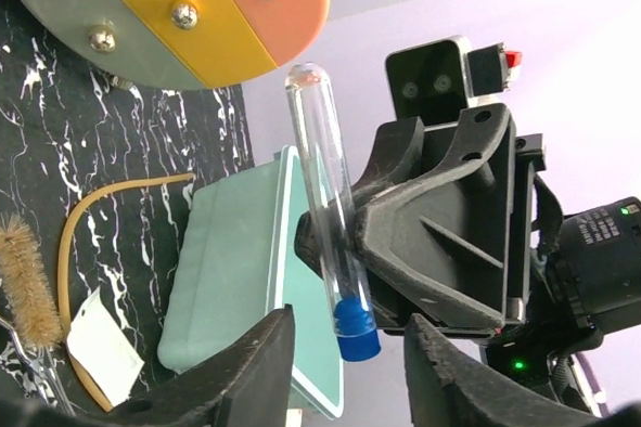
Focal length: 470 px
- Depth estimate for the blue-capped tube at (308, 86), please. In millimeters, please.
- 114 millimeters
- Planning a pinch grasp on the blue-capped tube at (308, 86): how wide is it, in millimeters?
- 12 millimeters
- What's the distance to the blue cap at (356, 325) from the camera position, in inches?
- 5.2 inches
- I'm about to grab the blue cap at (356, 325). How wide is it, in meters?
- 0.011 meters
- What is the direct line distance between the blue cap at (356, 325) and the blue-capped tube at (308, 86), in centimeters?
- 6.4 centimeters
